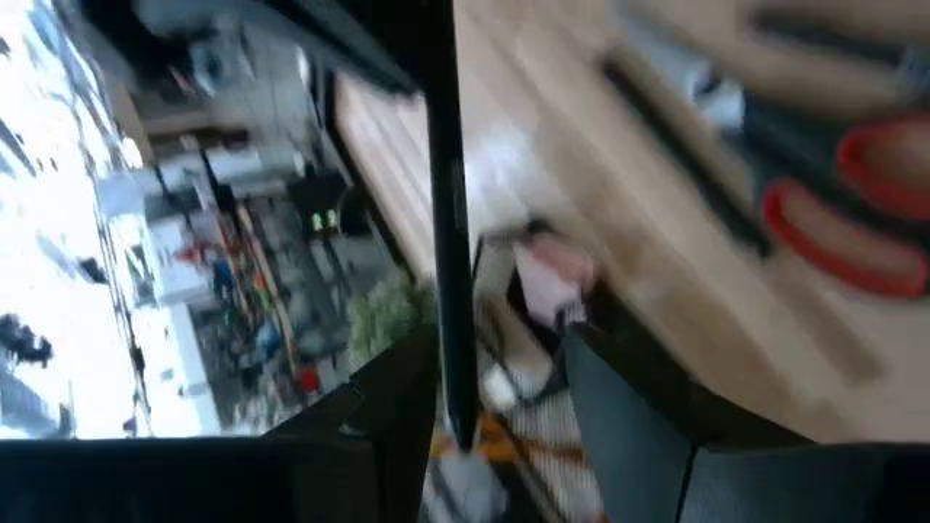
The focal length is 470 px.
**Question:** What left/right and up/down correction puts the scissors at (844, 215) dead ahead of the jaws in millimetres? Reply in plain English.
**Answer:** Pointing the fingers straight at the scissors at (844, 215) calls for a shift of 138 mm right and 11 mm up.

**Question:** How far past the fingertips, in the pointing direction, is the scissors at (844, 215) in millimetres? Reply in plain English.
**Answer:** Along the gripper's pointing direction, the scissors at (844, 215) lies ahead of the fingertips by 83 mm.

